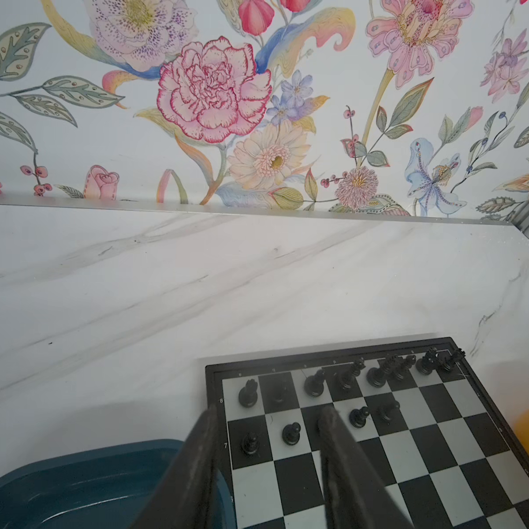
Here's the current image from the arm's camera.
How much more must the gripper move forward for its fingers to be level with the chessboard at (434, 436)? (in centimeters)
12.8
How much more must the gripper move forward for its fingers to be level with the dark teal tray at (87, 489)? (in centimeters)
6.4
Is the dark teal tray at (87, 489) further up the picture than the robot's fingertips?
no
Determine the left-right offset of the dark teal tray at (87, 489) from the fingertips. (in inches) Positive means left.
5.2
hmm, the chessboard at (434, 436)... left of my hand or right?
right
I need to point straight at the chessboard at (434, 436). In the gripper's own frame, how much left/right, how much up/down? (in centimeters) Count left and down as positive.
[-16.8, 19.6]
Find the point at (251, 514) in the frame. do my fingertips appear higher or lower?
higher
